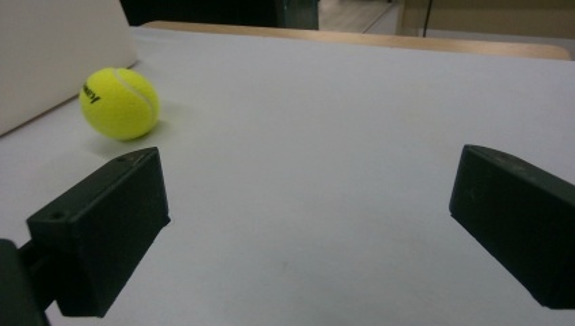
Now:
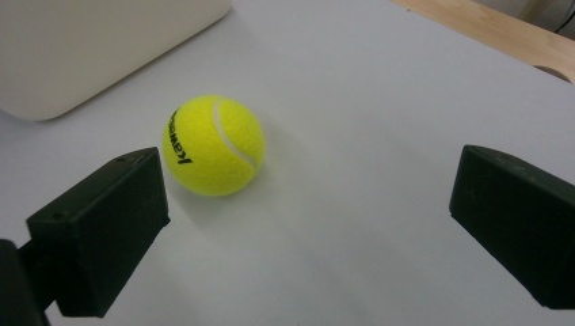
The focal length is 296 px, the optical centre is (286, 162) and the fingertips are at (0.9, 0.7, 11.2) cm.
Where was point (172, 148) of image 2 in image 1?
[86, 95]
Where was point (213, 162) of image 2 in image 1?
[116, 95]
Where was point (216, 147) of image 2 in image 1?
[116, 85]
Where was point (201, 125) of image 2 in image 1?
[105, 76]
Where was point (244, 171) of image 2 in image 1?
[141, 106]
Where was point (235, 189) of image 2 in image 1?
[140, 129]
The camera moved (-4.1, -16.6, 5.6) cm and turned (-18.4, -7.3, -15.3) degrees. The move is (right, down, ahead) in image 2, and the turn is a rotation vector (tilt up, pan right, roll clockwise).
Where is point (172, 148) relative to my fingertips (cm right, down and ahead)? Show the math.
Match in image 1: (86, 95)
Lens distortion: small
Without the rotation = (86, 95) rotated by (18.4, 7.3, 15.3) degrees = (149, -59)
Shift in y = -59 - 148 = -207 px
Pixels from centre = -59 - 162 = -221 px
Depth = (focal length * move down - pixels from centre * move ahead) / shift = (296 * (-16.6) - (-221) * 5.6) / (-207) = (-4913.6 - (-1237.6)) / (-207) = -3676 / (-207) = 17.8 cm
Right of the camera = (x - centre x) * depth / focal length = (172 - 286) * 17.8 / 296 = -6.9 cm
Down from the camera = (y - centre y) * depth / focal length = (148 - 162) * 17.8 / 296 = -0.8 cm
From the fingertips = (right, down, depth) - fingertips = (-6.9, -0.8, 17.8) - (0.9, 0.7, 11.2) = (-7.8, -1.5, 6.6) cm
Between the fingers? no
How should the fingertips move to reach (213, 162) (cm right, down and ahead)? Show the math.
Match in image 1: (116, 95)
Lens distortion: small
Without the rotation = (116, 95) rotated by (18.4, 7.3, 15.3) degrees = (179, -52)
Shift in y = -52 - 162 = -214 px
Pixels from centre = -52 - 162 = -214 px
Depth = (focal length * move down - pixels from centre * move ahead) / shift = (296 * (-16.6) - (-214) * 5.6) / (-214) = (-4913.6 - (-1198.4)) / (-214) = -3715.2 / (-214) = 17.4 cm
Right of the camera = (x - centre x) * depth / focal length = (213 - 286) * 17.4 / 296 = -4.3 cm
Down from the camera = (y - centre y) * depth / focal length = (162 - 162) * 17.4 / 296 = 0.0 cm
From the fingertips = (right, down, depth) - fingertips = (-4.3, 0.0, 17.4) - (0.9, 0.7, 11.2) = (-5.2, -0.7, 6.2) cm
Between the fingers? no
